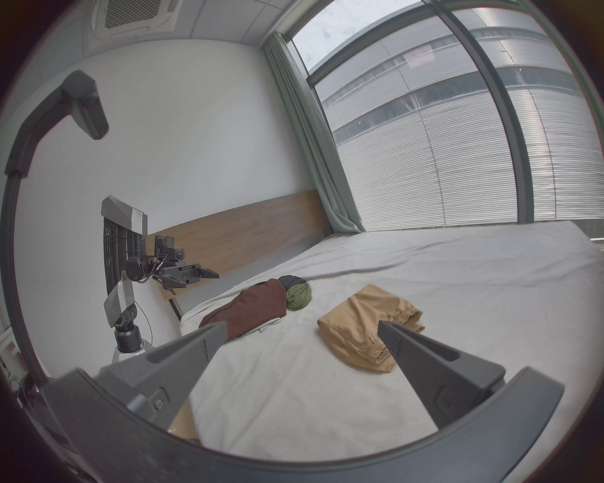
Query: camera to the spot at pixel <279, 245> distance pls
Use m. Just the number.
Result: 1.261
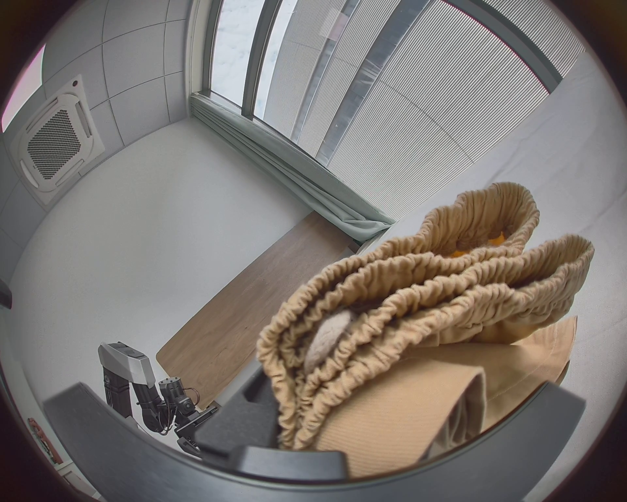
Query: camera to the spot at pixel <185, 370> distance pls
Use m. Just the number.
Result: 0.634
